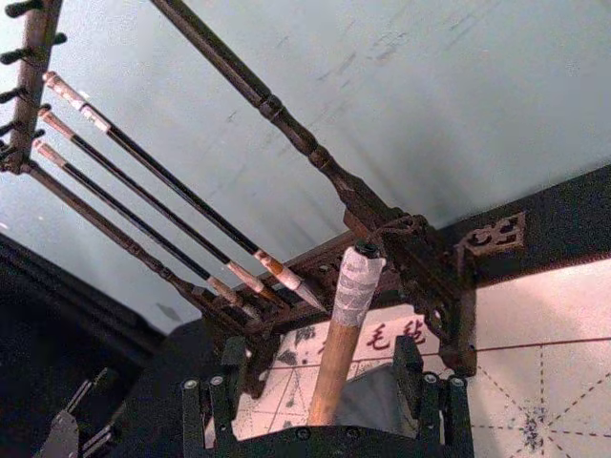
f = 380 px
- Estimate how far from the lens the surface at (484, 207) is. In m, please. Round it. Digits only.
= 0.34
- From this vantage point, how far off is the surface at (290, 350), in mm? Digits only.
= 429
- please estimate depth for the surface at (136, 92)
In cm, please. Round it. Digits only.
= 39
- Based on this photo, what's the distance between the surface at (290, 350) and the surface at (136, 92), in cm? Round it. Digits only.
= 33
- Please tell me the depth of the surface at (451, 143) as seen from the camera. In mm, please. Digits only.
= 309
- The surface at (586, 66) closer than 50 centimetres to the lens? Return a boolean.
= true
